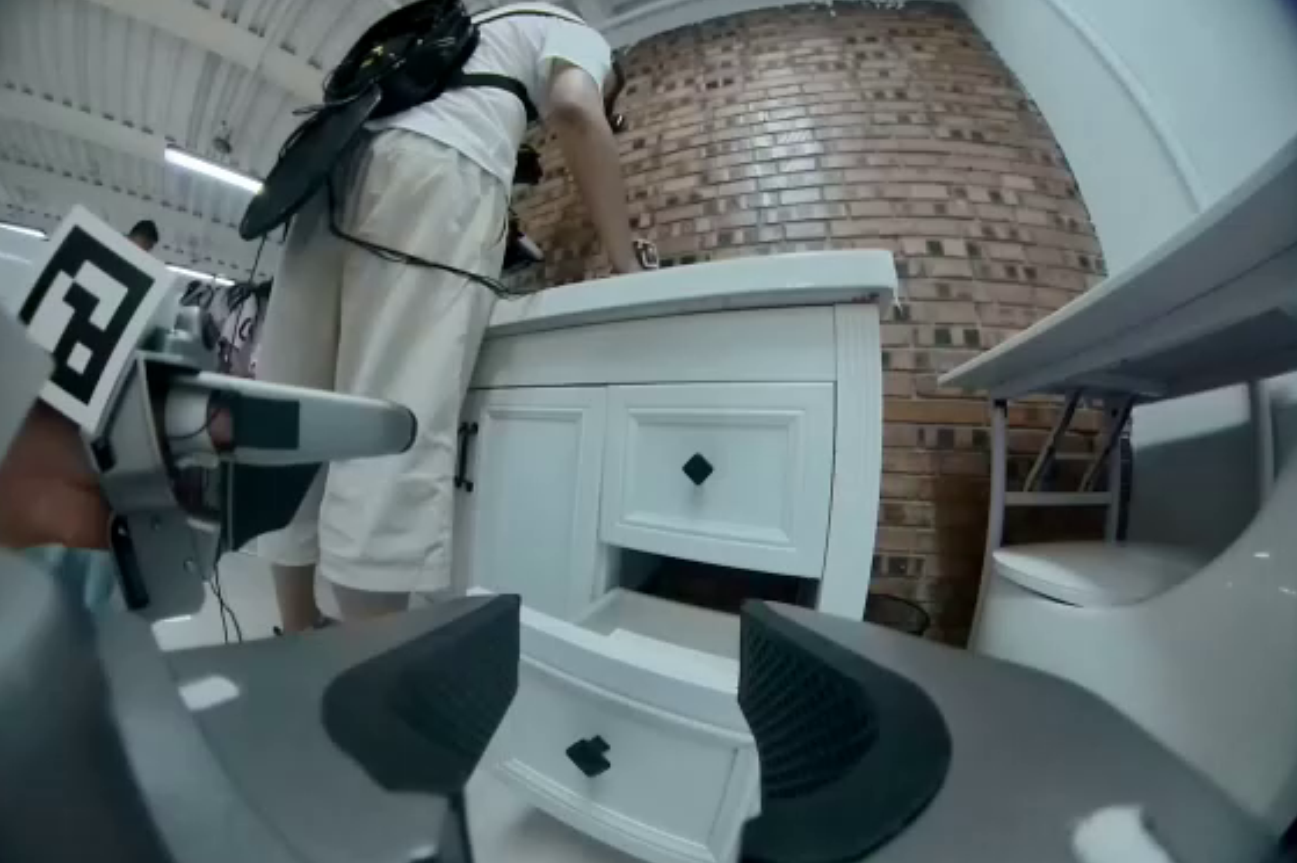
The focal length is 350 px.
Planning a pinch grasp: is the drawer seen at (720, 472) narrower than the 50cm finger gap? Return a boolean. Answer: True
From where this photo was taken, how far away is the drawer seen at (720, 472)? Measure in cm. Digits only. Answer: 40.7
